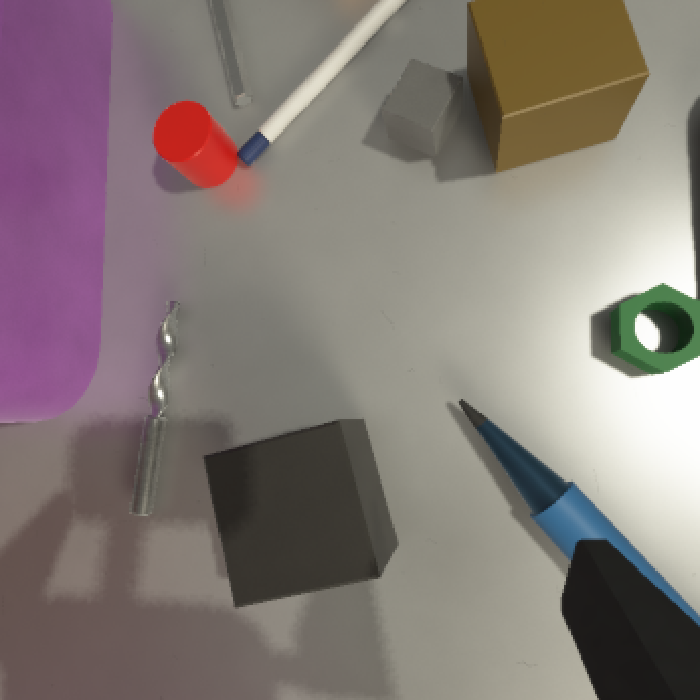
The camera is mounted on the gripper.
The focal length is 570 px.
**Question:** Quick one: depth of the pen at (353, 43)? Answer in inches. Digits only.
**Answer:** 9.1

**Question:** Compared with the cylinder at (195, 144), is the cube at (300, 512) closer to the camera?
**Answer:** yep

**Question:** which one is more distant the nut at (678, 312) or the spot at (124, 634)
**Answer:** spot at (124, 634)

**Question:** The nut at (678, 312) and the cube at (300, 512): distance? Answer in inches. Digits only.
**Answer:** 5.5

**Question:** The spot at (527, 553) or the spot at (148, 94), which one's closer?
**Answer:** spot at (527, 553)

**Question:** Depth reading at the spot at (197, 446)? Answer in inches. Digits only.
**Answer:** 9.2

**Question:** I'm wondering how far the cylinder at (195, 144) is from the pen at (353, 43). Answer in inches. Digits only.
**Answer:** 3.1

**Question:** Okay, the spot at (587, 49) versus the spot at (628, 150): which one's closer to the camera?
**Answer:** spot at (587, 49)

